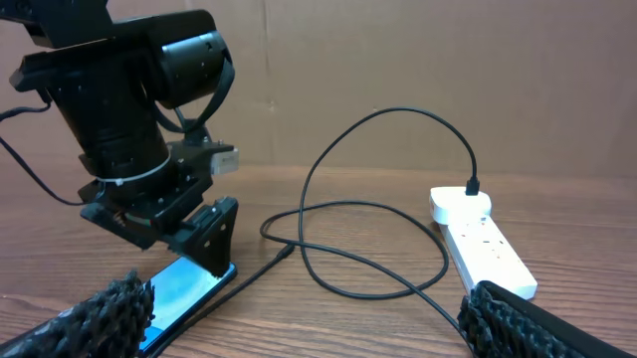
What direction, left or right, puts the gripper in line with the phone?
left

